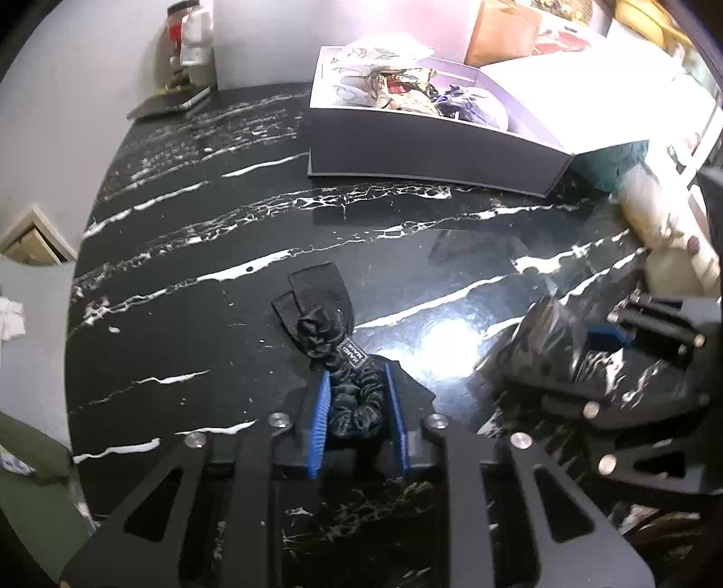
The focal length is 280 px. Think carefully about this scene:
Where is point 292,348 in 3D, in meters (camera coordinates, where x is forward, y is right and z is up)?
(0.135, -0.033, -0.028)

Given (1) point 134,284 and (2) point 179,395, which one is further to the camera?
(1) point 134,284

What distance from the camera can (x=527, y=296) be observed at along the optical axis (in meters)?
0.16

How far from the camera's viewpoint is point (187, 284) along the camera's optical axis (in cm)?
14.5

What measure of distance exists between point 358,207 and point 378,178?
0.123ft

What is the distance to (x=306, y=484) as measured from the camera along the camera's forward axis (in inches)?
4.07

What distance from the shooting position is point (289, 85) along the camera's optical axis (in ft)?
0.97

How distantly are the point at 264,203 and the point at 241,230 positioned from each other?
28mm

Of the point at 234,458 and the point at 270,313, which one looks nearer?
the point at 234,458

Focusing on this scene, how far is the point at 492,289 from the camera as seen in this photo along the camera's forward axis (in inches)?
6.38

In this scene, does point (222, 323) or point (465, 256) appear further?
point (465, 256)

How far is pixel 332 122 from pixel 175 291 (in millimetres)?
146

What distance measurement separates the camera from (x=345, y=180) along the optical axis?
0.20 m

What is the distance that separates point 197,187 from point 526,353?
0.25 m

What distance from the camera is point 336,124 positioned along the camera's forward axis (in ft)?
0.52

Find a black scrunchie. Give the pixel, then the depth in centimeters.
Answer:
[350, 385], 10.9 centimeters

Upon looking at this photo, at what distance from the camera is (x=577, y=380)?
0.09 m

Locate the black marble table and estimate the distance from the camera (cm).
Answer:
(190, 253), 15.6 cm

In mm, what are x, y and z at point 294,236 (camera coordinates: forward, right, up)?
(167, -39, 35)
